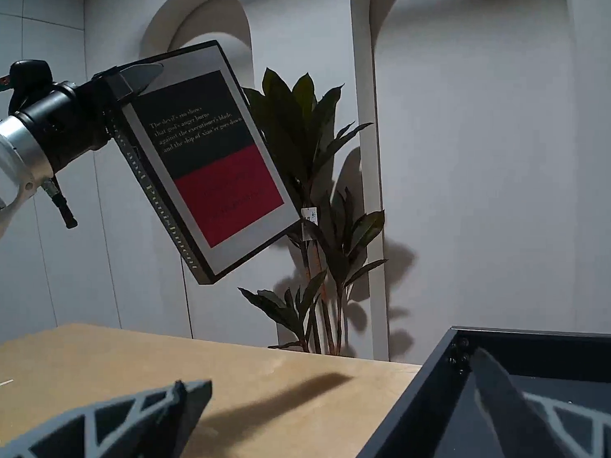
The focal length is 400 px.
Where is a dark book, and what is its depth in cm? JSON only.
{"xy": [188, 136], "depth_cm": 47.1}
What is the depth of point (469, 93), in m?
1.54
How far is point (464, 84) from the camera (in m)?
1.54
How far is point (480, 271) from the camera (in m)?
1.66
